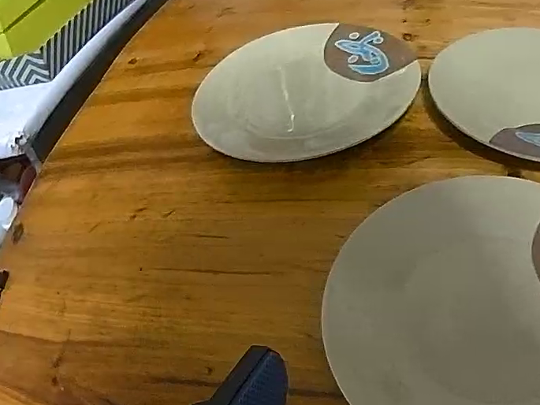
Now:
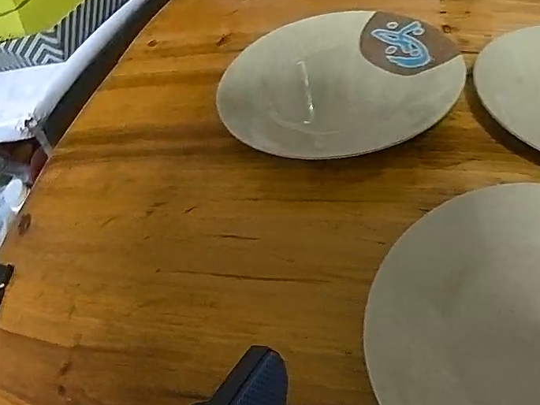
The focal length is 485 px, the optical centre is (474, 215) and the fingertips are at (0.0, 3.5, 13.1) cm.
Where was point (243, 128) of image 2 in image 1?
[216, 137]
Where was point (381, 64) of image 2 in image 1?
[343, 72]
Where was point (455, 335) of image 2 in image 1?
[407, 318]
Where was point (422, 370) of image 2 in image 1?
[376, 351]
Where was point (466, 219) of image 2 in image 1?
[416, 212]
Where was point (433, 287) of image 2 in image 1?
[386, 275]
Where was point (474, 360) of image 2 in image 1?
[425, 339]
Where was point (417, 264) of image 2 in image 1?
[371, 254]
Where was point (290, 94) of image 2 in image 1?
[259, 104]
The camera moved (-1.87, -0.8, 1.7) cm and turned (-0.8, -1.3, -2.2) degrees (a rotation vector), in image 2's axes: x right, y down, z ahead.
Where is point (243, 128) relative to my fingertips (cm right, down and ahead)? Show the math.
Match in image 1: (216, 137)
Lens distortion: too large to triangulate
Estimated depth ≈ 23.8 cm
Right of the camera ≈ -12.5 cm
Down from the camera ≈ -4.7 cm
Offset = (right, down, depth) − fingertips = (-12.5, -4.7, 23.8) − (0.0, 3.5, 13.1) = (-12.5, -8.2, 10.7) cm
Between the fingers? no
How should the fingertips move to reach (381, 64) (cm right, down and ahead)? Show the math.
Match in image 1: (343, 72)
Lens distortion: too large to triangulate
Estimated depth ≈ 29.5 cm
Right of the camera ≈ -5.9 cm
Down from the camera ≈ -9.7 cm
Offset = (right, down, depth) − fingertips = (-5.9, -9.7, 29.5) − (0.0, 3.5, 13.1) = (-5.9, -13.2, 16.4) cm
Between the fingers? no
